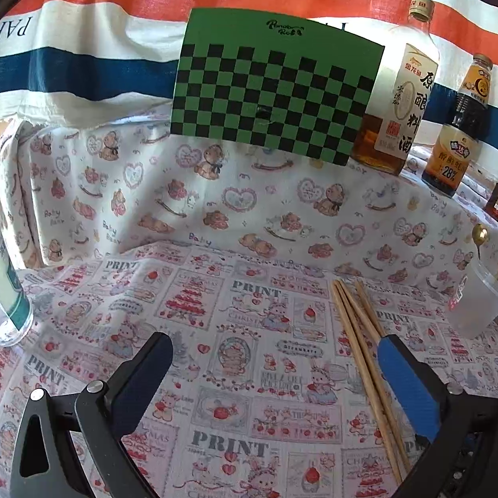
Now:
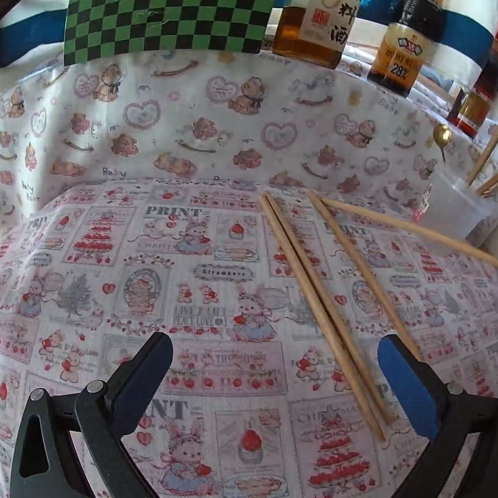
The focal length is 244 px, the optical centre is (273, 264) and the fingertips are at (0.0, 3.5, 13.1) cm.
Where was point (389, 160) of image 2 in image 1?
[434, 255]
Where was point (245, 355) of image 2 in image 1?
[314, 413]
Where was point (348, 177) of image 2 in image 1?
[399, 270]
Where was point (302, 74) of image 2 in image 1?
[375, 183]
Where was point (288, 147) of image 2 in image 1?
[356, 244]
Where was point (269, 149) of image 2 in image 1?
[340, 245]
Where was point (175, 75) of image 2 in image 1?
[273, 171]
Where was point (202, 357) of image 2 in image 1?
[282, 412]
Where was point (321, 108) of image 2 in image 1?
[385, 213]
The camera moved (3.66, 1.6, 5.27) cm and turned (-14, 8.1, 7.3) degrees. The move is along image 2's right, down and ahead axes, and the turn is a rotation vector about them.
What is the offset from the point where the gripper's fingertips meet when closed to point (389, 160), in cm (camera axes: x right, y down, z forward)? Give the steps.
Same point in image 1: (434, 255)
Lens distortion: too large to triangulate
Estimated depth ≈ 26.2 cm
Right of the camera ≈ 14.6 cm
Down from the camera ≈ -13.1 cm
From the fingertips = (right, down, depth) − fingertips = (14.6, -13.1, 26.2) − (0.0, 3.5, 13.1) = (14.6, -16.6, 13.1) cm
Is that point where the fingertips would close? no
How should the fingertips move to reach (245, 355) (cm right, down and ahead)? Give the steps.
Same point in image 1: (314, 413)
Lens distortion: too large to triangulate
Estimated depth ≈ 14.2 cm
Right of the camera ≈ -1.7 cm
Down from the camera ≈ 5.6 cm
From the fingertips = (right, down, depth) − fingertips = (-1.7, 5.6, 14.2) − (0.0, 3.5, 13.1) = (-1.7, 2.1, 1.1) cm
Is that point where the fingertips would close? no
